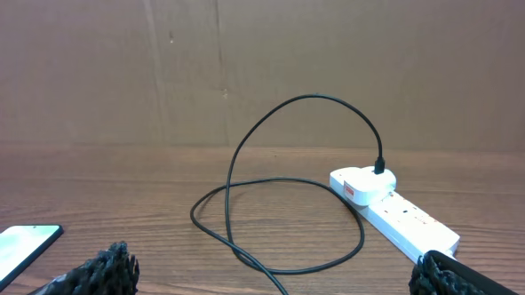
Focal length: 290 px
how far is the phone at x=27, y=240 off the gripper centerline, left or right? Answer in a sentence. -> The left/right gap between the gripper fingers and the phone at x=27, y=240 measures 0.329 meters to the left.
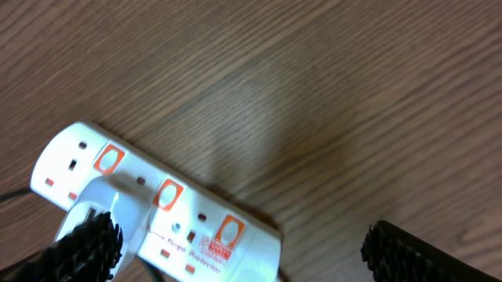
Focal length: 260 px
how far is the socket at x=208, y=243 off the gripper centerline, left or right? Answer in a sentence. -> The left/right gap between the gripper fingers and the socket at x=208, y=243 measures 0.031 meters to the left.
